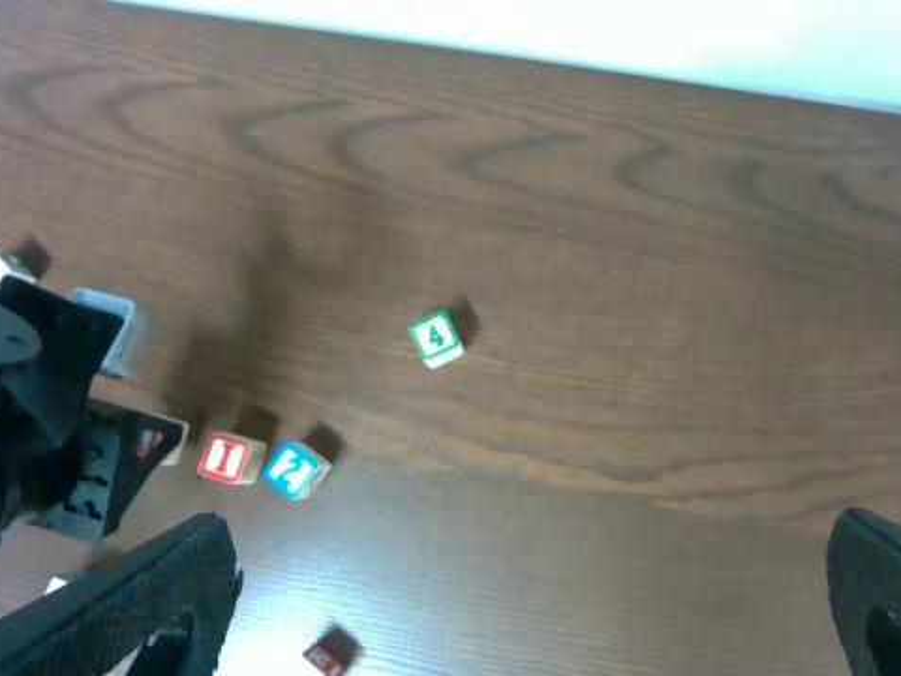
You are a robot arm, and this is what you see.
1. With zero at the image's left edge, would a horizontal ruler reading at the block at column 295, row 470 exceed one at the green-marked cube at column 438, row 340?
No.
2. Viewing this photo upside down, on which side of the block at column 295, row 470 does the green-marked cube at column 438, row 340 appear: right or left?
Left.
